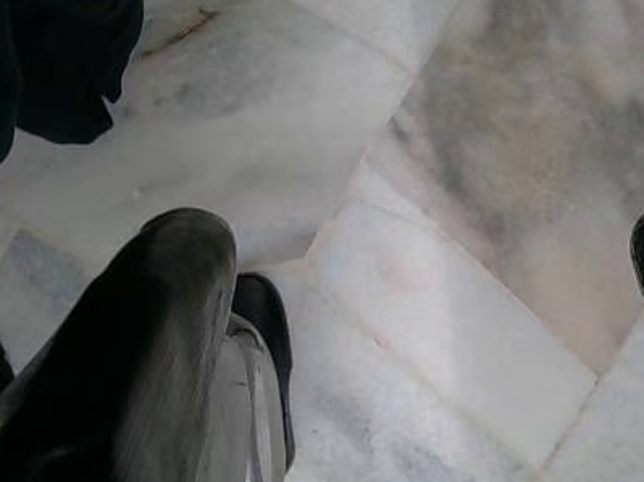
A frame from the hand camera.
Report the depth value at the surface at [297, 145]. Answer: 61.2 cm
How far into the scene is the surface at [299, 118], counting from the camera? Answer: 61.2 cm
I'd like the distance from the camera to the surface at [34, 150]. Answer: 60.4 cm
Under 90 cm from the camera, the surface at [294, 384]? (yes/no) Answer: yes
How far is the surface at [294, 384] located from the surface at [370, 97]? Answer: 27.7 cm
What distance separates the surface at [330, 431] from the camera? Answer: 61.3 cm
